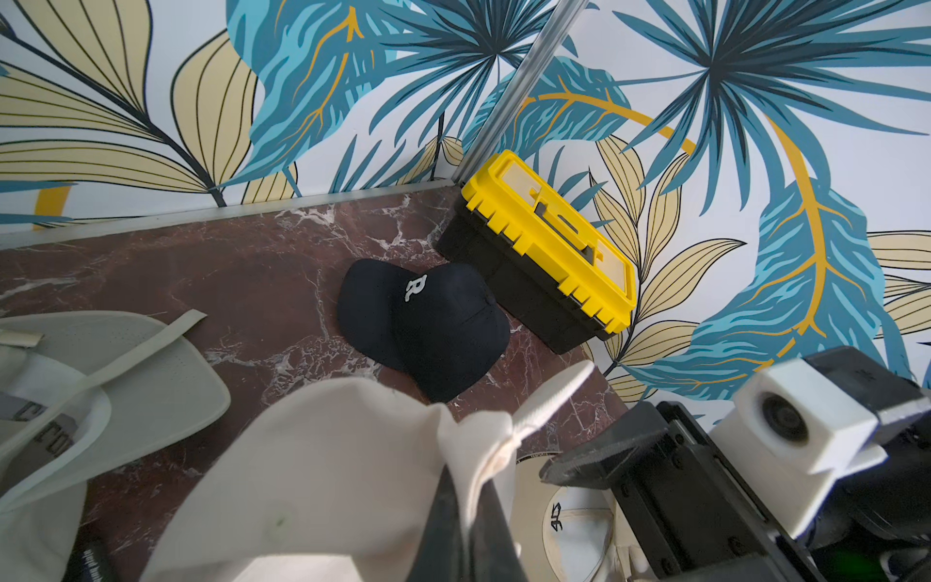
- the navy cap physical width (centimeters): 16.9
- length of the navy cap (centimeters): 24.2
- estimated depth of the navy cap (centimeters): 42.9
